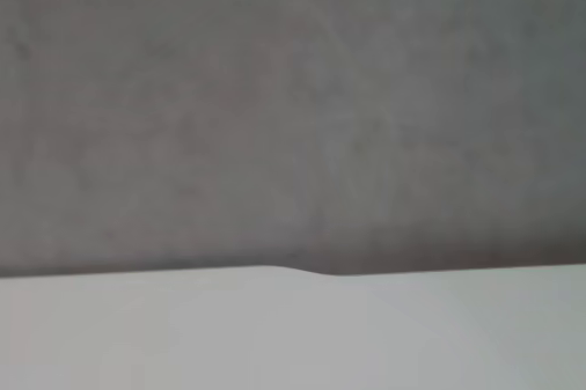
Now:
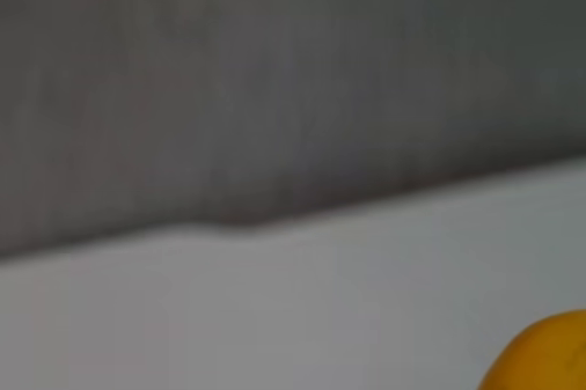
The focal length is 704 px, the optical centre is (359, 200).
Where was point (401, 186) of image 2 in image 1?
[481, 259]
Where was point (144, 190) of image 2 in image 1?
[244, 227]
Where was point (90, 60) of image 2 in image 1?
[219, 101]
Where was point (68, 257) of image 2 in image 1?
[169, 278]
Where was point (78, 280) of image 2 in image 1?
[176, 297]
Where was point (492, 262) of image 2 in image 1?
[573, 330]
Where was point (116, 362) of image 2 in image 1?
[208, 367]
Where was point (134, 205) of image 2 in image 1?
[233, 240]
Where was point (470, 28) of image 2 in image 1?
[562, 113]
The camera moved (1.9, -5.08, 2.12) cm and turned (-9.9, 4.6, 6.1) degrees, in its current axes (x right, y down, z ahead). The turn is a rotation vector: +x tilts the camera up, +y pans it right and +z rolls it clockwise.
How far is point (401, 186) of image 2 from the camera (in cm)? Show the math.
Same point in image 1: (481, 259)
Lens distortion: small
Without the rotation = (481, 259) rotated by (9.9, -4.6, -6.1) degrees = (423, 127)
Disparity in y = 127 - 186 = -59 px
Pixels from centre = 127 - 200 = -73 px
Depth = (focal length · move down - pixels from centre · move ahead) / disparity = (704 · (-5.08) - (-73) · 2.12) / (-59) = (-3576.32 - (-154.76)) / (-59) = -3421.56 / (-59) = 58.0 cm
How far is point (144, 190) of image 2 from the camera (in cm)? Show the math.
Same point in image 1: (244, 227)
Lens distortion: small
Without the rotation = (244, 227) rotated by (9.9, -4.6, -6.1) degrees = (181, 120)
Disparity in y = 120 - 190 = -70 px
Pixels from centre = 120 - 200 = -80 px
Depth = (focal length · move down - pixels from centre · move ahead) / disparity = (704 · (-5.08) - (-80) · 2.12) / (-70) = (-3576.32 - (-169.6)) / (-70) = -3406.72 / (-70) = 48.7 cm
